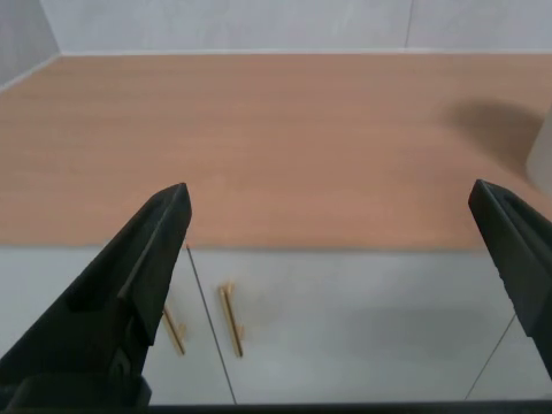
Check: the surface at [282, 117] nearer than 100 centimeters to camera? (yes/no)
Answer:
Yes.
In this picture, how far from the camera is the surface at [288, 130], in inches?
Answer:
About 21.8 inches.
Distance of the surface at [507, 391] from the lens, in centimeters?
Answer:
About 60.4 centimeters from the camera.
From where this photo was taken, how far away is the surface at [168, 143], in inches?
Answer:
About 21.4 inches.
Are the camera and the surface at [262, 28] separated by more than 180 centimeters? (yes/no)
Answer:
No.
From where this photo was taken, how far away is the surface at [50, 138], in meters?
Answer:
It's roughly 0.578 meters from the lens.
